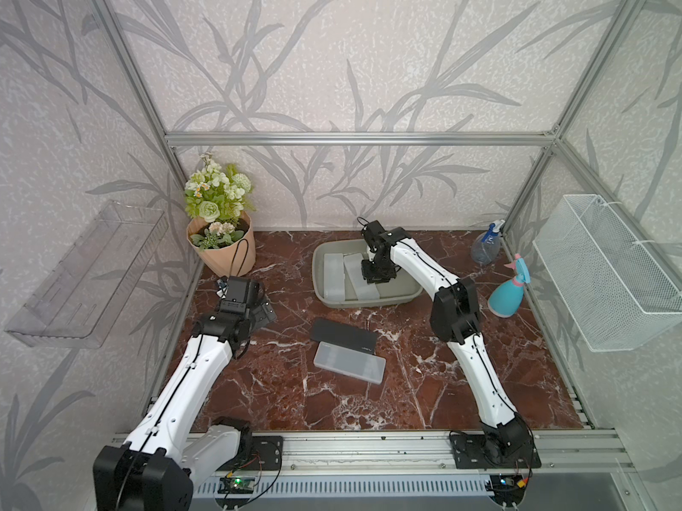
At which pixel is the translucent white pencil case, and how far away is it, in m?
(333, 276), 1.066 m
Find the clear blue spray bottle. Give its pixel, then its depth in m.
(486, 244), 1.064 m
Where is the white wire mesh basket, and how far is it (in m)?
(605, 293), 0.788 m
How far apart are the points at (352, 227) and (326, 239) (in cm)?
13.2
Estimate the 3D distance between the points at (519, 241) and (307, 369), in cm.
92.7
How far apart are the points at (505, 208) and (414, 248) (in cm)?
66.2
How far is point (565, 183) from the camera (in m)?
0.96
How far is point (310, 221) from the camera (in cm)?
125.7
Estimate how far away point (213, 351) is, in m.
0.51
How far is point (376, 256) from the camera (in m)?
0.88
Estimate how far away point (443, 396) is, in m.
0.84
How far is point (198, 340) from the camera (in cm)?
51.9
